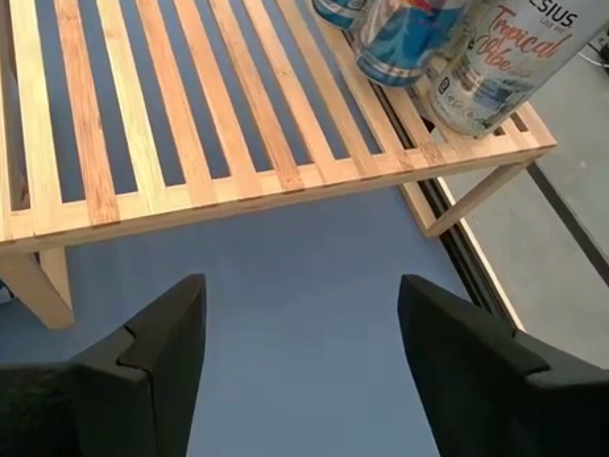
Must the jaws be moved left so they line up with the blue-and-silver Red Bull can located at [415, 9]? No.
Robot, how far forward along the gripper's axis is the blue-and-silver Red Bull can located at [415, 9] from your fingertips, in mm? 184mm.
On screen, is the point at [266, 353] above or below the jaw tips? Below.
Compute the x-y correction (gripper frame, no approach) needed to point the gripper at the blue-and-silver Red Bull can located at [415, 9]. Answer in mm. Right by 78mm, then up by 86mm.
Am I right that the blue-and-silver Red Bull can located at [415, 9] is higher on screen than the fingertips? Yes.
